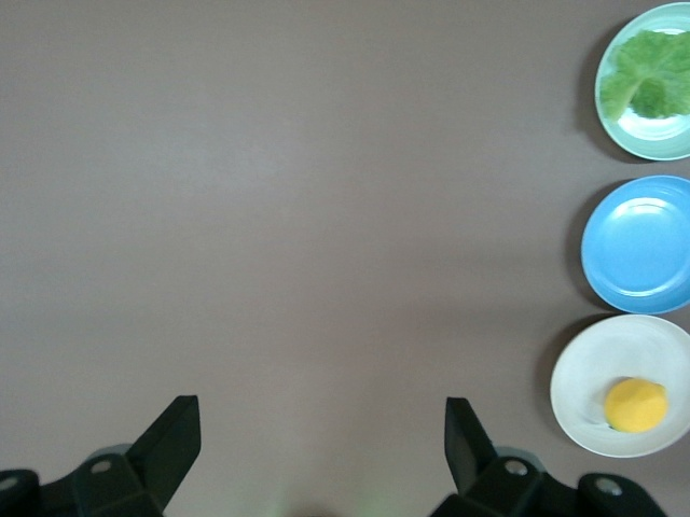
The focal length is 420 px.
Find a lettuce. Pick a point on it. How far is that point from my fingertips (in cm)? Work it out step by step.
Where the fingertips would meet: at (322, 421), depth ≈ 16.4 cm
Lettuce: at (650, 80), depth ≈ 55.3 cm
Ahead = object depth - fingertip depth = 55.3 - 16.4 = 38.9 cm
Right of the fingertips ≈ 41.3 cm
Down from the fingertips ≈ -30.6 cm
Distance = sqrt(ahead^2 + right^2 + down^2) = sqrt(38.9^2 + 41.3^2 + (-30.6)^2) = 64.5 cm
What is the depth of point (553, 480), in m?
0.110
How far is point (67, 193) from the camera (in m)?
0.619
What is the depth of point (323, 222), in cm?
61.4
